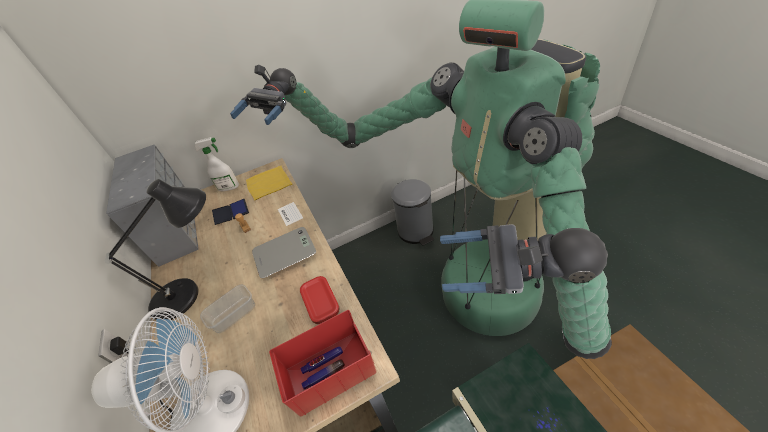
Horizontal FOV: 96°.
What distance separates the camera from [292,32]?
1530 mm

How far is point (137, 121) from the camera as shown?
1.463m

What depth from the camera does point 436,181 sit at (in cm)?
251.4

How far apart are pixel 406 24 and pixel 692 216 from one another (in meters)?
2.097

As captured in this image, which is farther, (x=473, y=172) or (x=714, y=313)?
(x=714, y=313)

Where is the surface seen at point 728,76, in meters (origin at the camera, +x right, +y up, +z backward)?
(2.234, 0.905, -2.267)

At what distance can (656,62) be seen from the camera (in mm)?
2609

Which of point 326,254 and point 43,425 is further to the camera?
point 326,254

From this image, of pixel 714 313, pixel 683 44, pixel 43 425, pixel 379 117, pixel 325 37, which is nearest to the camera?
pixel 43 425

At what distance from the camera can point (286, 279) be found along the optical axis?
49.16 inches

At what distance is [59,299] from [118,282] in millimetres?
286

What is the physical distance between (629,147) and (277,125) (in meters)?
2.638

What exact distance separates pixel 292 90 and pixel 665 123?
2.944 m

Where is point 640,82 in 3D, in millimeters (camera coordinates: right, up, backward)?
(2032, 1057, -2770)

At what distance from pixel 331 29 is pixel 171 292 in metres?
1.282

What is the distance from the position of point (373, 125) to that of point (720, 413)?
1654 millimetres

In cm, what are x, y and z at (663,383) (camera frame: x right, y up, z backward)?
(104.3, -62.5, -130.4)

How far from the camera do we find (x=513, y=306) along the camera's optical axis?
1.697 metres

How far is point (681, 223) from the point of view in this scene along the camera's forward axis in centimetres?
215.7

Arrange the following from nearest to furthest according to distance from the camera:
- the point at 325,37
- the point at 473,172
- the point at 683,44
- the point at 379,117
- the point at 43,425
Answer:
1. the point at 43,425
2. the point at 473,172
3. the point at 379,117
4. the point at 325,37
5. the point at 683,44

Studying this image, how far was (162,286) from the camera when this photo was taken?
1311mm

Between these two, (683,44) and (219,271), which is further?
(683,44)

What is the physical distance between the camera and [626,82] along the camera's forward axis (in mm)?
2847
